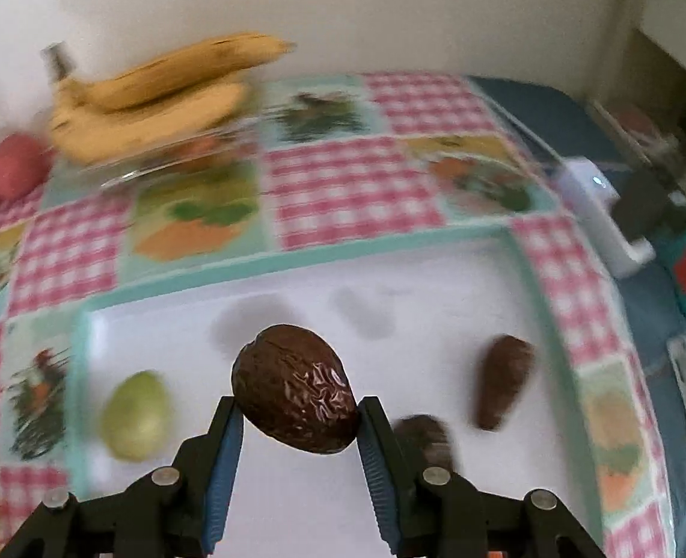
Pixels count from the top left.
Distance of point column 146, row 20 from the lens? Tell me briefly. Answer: About 0.276 m.
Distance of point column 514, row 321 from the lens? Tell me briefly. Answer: About 0.230 m.
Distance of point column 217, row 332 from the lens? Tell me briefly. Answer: About 0.218 m.
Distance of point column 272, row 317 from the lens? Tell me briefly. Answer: About 0.225 m.
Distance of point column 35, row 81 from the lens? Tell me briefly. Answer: About 0.272 m.
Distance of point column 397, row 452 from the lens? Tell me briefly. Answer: About 0.084 m.
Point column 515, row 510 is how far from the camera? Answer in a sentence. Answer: It's roughly 0.066 m from the lens.
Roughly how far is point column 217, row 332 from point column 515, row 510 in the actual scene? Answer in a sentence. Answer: It comes to 0.194 m.
